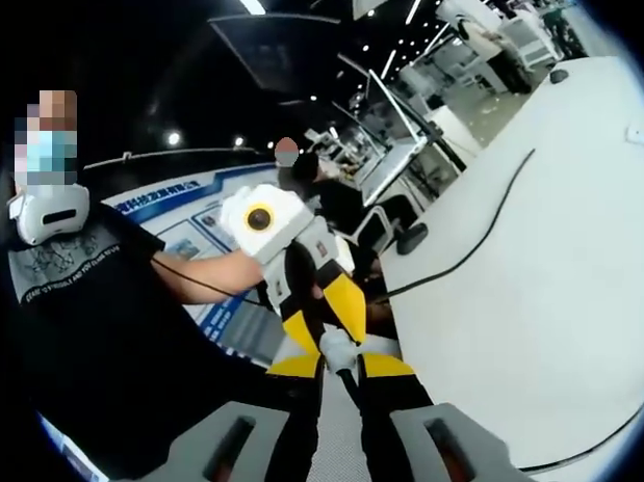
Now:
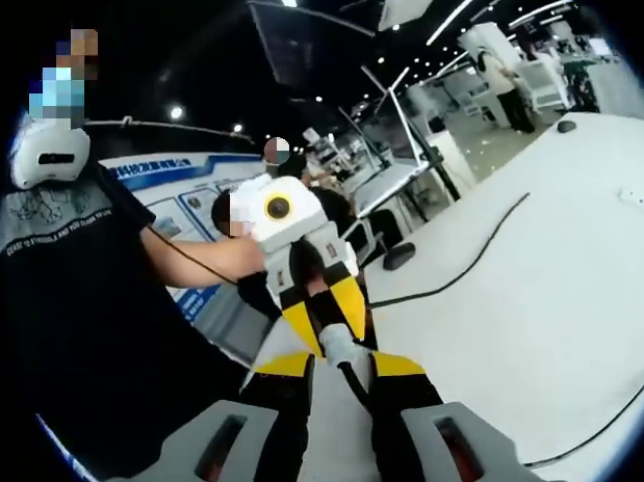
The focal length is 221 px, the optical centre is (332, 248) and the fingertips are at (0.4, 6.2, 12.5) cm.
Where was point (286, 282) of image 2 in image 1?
[284, 291]
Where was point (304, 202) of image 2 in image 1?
[284, 207]
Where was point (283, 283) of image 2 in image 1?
[281, 292]
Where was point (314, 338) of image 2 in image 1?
[314, 346]
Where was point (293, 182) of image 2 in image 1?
[269, 190]
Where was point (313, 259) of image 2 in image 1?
[306, 262]
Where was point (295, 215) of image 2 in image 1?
[278, 222]
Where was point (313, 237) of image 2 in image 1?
[303, 238]
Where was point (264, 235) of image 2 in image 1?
[254, 248]
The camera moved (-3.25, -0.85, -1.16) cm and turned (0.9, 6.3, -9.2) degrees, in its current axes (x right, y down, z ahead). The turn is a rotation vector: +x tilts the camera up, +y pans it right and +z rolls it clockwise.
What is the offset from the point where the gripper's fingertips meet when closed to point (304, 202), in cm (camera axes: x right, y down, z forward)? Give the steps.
In image 1: (284, 207)
Lens distortion: small
Without the rotation = (284, 207) rotated by (-0.9, -6.3, 9.2) degrees = (265, 200)
Disparity in x = 265 - 304 = -39 px
Pixels from centre = 265 - 332 = -67 px
Depth = (focal length * move right - pixels from centre * move ahead) / disparity = (221 * (-3.25) - (-67) * (-1.16)) / (-39) = (-718.25 - 77.72) / (-39) = -795.97 / (-39) = 20.4 cm
Right of the camera ≈ -2.7 cm
Down from the camera ≈ -4.4 cm
From the fingertips = (right, down, depth) - fingertips = (-2.7, -4.4, 20.4) - (0.4, 6.2, 12.5) = (-3.1, -10.6, 7.9) cm
Between the fingers? no
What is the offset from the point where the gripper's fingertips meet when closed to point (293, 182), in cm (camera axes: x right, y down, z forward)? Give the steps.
In image 1: (269, 190)
Lens distortion: small
Without the rotation = (269, 190) rotated by (-0.9, -6.3, 9.2) degrees = (253, 180)
Disparity in x = 253 - 293 = -40 px
Pixels from centre = 253 - 332 = -79 px
Depth = (focal length * move right - pixels from centre * move ahead) / disparity = (221 * (-3.25) - (-79) * (-1.16)) / (-40) = (-718.25 - 91.64) / (-40) = -809.89 / (-40) = 20.2 cm
Right of the camera ≈ -3.7 cm
Down from the camera ≈ -6.3 cm
From the fingertips = (right, down, depth) - fingertips = (-3.7, -6.3, 20.2) - (0.4, 6.2, 12.5) = (-4.1, -12.5, 7.7) cm
Between the fingers? no
